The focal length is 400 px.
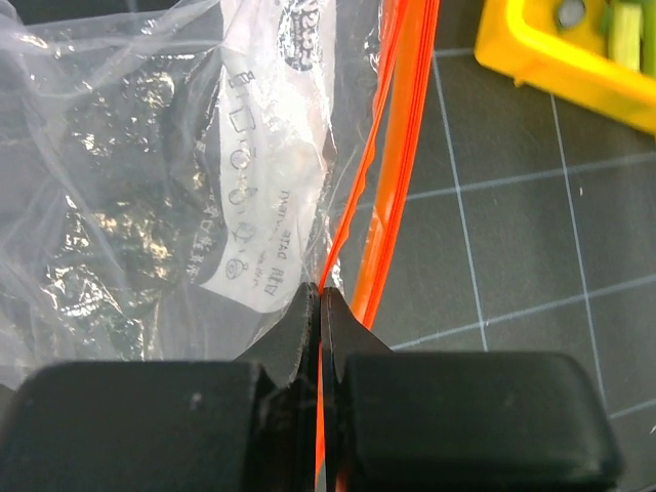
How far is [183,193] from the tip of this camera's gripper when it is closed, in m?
0.173

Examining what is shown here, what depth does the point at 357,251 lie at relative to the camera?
0.967 feet

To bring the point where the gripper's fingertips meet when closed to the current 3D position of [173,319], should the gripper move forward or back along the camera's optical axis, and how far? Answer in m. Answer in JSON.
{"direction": "forward", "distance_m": 0.124}

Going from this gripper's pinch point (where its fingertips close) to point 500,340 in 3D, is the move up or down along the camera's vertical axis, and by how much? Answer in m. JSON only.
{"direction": "down", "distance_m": 0.056}

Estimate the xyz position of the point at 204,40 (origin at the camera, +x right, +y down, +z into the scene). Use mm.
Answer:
(-88, -147, 281)

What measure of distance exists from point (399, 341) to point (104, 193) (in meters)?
0.233

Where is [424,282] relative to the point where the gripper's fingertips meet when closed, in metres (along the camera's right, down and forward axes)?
(0.076, 0.008, 0.157)

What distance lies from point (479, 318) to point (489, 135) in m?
0.146

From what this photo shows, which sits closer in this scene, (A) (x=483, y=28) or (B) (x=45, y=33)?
(B) (x=45, y=33)

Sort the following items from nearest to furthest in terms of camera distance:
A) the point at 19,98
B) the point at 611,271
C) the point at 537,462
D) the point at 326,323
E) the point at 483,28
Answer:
1. the point at 537,462
2. the point at 326,323
3. the point at 19,98
4. the point at 483,28
5. the point at 611,271

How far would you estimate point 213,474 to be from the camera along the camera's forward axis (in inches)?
1.13

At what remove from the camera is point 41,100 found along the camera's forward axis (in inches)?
10.21

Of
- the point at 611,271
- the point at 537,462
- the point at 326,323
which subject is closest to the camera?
the point at 537,462

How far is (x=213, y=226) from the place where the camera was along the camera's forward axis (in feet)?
0.922

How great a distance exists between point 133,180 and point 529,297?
1.033 ft

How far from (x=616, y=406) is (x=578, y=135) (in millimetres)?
237

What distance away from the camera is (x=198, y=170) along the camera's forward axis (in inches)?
11.06

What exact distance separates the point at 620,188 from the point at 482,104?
0.151 meters

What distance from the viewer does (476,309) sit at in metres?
0.316

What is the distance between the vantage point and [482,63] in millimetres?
315

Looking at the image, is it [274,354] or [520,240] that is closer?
[274,354]

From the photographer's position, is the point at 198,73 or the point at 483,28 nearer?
the point at 198,73

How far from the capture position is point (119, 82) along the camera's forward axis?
271 mm

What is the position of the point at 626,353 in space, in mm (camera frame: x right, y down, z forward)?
(262, 92, 350)

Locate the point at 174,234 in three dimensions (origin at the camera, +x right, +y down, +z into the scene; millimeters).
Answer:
(-107, -10, 277)

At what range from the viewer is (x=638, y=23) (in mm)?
330

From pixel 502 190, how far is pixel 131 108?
0.933 feet
